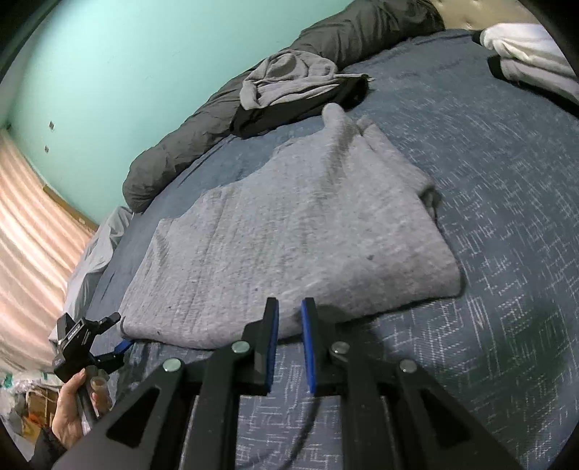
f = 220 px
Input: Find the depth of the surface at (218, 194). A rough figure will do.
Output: 0.40 metres.
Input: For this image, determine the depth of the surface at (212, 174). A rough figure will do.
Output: 0.60 metres.
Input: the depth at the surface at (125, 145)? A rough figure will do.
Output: 1.05 metres.
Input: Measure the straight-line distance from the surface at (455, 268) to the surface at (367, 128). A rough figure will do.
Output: 0.22 metres.
